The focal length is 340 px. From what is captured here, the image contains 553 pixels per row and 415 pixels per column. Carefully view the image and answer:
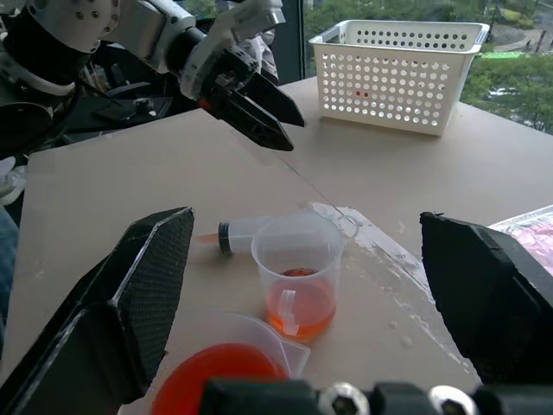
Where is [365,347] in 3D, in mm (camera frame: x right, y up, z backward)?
(78, -116, -286)

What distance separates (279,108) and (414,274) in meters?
0.218

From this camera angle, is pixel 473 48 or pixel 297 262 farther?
pixel 473 48

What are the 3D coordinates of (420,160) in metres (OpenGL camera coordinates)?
(0.214, 0.071, -0.492)

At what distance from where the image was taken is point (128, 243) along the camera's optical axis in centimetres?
7.1

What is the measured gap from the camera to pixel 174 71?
1.004ft

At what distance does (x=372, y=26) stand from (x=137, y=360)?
0.737 meters

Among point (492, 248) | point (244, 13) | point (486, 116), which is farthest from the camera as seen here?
point (486, 116)

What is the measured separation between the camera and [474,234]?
0.247ft

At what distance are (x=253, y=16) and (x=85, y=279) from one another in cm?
25.0

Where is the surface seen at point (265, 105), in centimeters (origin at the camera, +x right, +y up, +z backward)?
(-0.8, 10.7, -34.9)

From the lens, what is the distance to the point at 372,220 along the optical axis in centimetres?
40.7

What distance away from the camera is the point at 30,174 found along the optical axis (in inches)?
22.71

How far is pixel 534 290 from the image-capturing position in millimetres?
60

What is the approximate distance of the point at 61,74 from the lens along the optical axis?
295 mm

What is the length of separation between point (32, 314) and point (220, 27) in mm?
336

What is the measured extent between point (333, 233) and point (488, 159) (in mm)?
314

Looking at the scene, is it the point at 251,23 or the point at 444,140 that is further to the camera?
the point at 444,140

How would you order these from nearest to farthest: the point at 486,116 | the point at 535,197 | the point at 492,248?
the point at 492,248, the point at 535,197, the point at 486,116

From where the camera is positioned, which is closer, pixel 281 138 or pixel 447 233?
pixel 447 233

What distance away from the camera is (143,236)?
7.3 cm

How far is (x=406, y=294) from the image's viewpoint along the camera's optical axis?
1.059ft
